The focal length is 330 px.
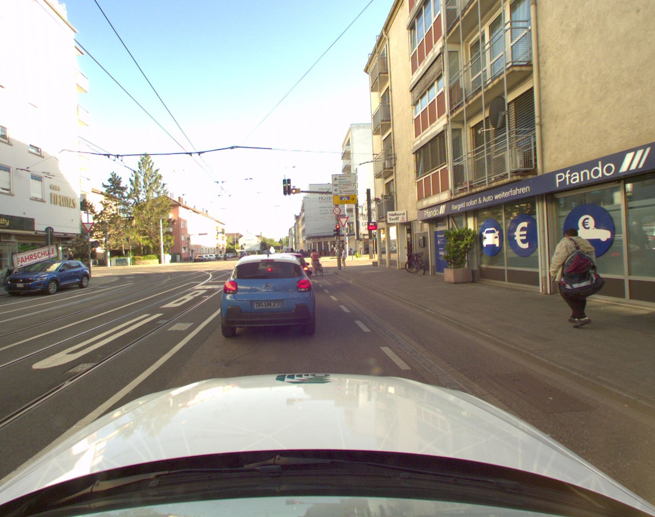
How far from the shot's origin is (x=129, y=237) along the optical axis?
52773 millimetres

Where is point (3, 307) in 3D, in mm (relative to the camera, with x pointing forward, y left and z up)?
(10608, 11272, -1698)

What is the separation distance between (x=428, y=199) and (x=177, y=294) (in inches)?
416

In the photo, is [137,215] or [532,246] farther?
[137,215]

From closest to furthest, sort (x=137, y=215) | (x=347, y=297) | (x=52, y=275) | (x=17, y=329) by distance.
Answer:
(x=17, y=329) < (x=347, y=297) < (x=52, y=275) < (x=137, y=215)

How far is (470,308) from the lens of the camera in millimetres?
7522

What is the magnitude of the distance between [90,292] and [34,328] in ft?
26.5

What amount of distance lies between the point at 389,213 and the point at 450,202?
5929mm

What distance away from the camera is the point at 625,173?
20.7 feet

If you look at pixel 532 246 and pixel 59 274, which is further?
pixel 59 274

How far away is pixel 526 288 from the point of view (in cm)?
959

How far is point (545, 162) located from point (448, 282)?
479 centimetres

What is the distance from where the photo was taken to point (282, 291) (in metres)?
5.68

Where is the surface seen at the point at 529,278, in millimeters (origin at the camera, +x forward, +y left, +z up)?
(9586, -5459, -519)

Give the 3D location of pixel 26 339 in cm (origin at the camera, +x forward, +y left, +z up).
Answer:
(578, 566, -150)

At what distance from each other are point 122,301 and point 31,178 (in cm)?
1451

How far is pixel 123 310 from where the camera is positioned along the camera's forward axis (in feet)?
29.1

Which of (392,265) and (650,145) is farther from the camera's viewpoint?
(392,265)

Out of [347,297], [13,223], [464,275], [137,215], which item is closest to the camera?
[347,297]

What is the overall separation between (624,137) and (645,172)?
0.85 m

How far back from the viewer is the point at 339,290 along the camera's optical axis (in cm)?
1275

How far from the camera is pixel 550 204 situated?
28.3ft

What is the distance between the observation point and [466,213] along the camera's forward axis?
491 inches
